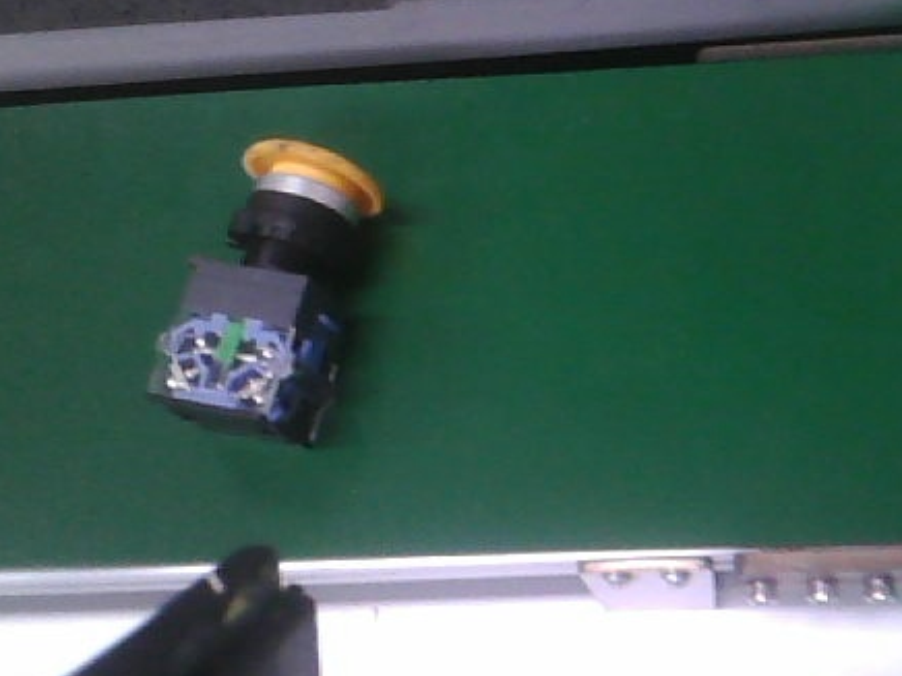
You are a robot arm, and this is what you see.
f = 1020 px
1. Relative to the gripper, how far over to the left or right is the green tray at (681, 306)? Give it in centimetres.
Just about 1.7 centimetres right.
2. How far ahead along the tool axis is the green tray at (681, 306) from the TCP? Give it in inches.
I'd say 6.5 inches.
